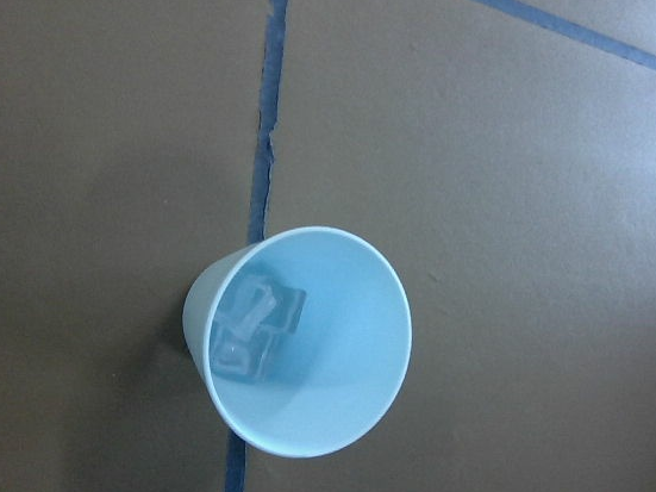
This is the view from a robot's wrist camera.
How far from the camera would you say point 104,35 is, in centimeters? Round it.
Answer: Around 23 cm.
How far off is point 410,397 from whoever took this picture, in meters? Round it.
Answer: Roughly 0.30 m.
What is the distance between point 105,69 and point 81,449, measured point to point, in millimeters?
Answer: ~157 mm
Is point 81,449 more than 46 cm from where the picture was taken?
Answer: no
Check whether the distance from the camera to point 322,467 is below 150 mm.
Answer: no
